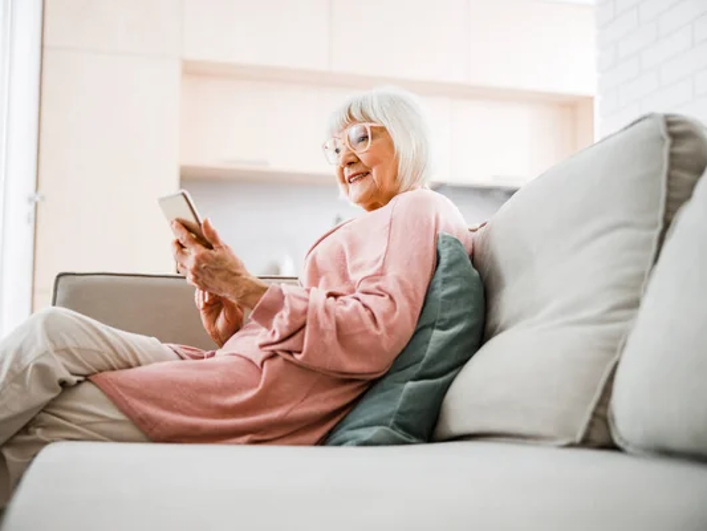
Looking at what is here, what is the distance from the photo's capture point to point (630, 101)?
316 cm

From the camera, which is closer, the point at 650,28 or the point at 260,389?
the point at 260,389

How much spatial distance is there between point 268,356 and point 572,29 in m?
3.82

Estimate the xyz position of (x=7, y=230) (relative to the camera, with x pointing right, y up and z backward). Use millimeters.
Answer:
(-1235, 125, -2870)

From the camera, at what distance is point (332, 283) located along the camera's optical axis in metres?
1.44

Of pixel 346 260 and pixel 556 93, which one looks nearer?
pixel 346 260

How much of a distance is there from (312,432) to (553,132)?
12.1 feet

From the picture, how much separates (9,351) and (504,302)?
0.73m

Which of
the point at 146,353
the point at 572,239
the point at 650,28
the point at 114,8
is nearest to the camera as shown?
the point at 572,239

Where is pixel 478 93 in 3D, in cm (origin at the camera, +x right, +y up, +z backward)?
(69, 95, -444)

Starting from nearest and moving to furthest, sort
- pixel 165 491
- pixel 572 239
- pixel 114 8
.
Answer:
pixel 165 491
pixel 572 239
pixel 114 8

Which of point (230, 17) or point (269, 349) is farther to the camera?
point (230, 17)

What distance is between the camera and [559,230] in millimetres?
1105

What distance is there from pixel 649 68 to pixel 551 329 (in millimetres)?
2341

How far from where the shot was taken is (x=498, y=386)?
1.04 metres

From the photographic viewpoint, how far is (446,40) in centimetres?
433

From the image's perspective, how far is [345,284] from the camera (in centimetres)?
142

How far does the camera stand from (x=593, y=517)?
0.60m

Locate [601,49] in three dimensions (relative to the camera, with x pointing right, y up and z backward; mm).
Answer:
(1036, 900, -3349)

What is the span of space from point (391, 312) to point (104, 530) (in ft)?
2.30

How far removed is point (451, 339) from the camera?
122 centimetres

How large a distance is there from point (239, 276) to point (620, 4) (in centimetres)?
250

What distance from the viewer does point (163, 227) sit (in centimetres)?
383
